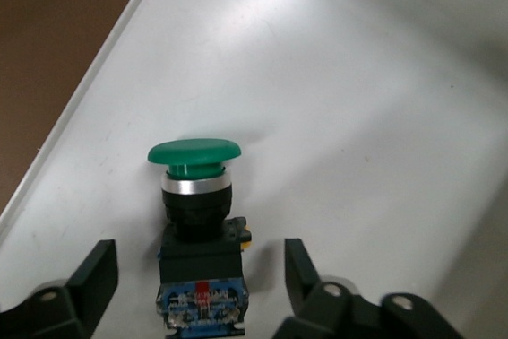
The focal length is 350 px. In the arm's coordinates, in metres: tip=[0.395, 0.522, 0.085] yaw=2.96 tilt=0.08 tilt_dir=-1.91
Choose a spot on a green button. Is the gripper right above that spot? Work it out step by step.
Green button: at (192, 159)
Where the gripper would land: (200, 251)
Gap right in the image ≈ -0.001 m
Gap up in the image ≈ 0.048 m
Image right, in the arm's axes = (cos(yaw), sin(yaw)) = (cos(2.96), sin(2.96)) = (-0.984, 0.181)
Image up, in the arm's axes = (-sin(yaw), cos(yaw)) = (-0.181, -0.984)
Move = gap right * image right + gap up * image up = -0.001 * (-0.984, 0.181) + 0.048 * (-0.181, -0.984) = (-0.008, -0.047) m
Goal = tip + move = (0.395, 0.522) + (-0.008, -0.047) = (0.387, 0.475) m
Length of the move = sqrt((-0.008)^2 + (-0.047)^2) = 0.048 m
Lined up (within 0.02 m)? 0.048 >= 0.02, so no
